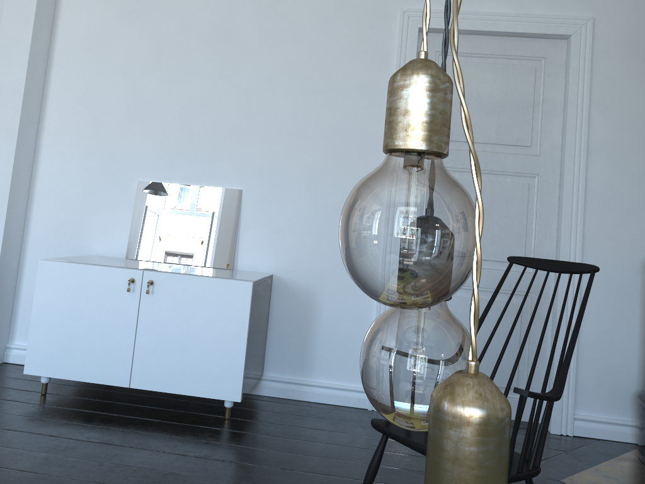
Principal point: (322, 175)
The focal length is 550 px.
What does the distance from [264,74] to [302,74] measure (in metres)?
0.24

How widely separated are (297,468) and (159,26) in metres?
2.79

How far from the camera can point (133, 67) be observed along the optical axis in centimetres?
369

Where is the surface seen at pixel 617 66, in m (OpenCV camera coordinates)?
(1.79, -0.66, 3.36)

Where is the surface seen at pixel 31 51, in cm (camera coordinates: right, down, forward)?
(-188, -80, 358)

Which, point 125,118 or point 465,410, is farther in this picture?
point 125,118

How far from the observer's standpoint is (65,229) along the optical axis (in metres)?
3.63

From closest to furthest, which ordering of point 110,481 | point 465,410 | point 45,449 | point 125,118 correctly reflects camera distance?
point 465,410 < point 110,481 < point 45,449 < point 125,118

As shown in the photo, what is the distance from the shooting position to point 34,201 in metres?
3.67

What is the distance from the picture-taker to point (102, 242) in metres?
3.59

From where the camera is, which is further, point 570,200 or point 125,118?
point 125,118

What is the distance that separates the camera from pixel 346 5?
3.58m

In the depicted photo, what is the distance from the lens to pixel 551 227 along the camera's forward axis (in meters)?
3.36

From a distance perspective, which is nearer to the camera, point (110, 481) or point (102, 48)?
point (110, 481)

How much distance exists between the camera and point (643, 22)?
337 centimetres

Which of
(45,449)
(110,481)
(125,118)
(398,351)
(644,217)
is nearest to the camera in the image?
(398,351)

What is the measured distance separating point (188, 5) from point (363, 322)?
2348 mm

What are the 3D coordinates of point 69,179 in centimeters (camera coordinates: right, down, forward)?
(-167, 2, 366)

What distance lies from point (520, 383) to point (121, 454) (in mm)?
2236

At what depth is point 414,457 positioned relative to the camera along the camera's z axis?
8.70 ft

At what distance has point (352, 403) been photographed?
331cm

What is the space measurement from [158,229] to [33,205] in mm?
889

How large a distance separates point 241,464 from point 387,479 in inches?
25.0
